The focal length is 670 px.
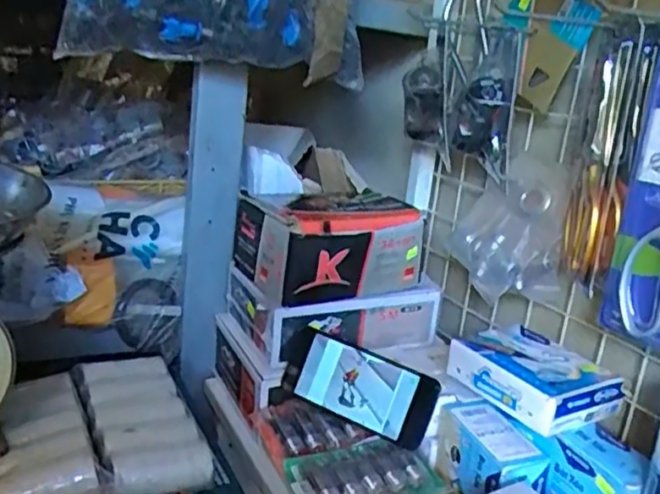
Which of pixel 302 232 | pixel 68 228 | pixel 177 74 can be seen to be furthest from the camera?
pixel 177 74

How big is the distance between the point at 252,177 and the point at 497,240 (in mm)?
327

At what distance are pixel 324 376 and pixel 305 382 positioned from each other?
2.4cm

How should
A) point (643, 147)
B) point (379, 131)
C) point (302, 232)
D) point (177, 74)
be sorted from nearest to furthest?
point (643, 147)
point (302, 232)
point (379, 131)
point (177, 74)

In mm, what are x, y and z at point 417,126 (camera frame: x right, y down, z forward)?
(110, -152, 843)

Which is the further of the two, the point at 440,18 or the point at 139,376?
the point at 440,18

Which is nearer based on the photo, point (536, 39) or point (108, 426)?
point (108, 426)

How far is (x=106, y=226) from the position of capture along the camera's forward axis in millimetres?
817

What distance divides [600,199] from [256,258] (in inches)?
14.50

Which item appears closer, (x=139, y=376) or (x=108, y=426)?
(x=108, y=426)

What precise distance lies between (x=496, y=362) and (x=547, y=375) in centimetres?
5.4

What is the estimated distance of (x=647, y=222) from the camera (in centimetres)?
55.1

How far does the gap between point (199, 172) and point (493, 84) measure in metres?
0.376

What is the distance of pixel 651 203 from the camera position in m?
0.546

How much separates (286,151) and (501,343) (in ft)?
1.832

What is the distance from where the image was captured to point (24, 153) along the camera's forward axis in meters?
1.072

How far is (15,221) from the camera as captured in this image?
22.61 inches

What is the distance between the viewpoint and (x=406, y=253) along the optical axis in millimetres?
772

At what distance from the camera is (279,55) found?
0.750 meters

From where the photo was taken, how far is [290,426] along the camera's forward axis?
693mm

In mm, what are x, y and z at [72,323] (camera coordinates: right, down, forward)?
(-311, 92, 807)

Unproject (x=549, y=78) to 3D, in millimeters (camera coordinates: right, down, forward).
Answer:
(230, -177, 701)

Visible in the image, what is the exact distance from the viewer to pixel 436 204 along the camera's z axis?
95.0cm
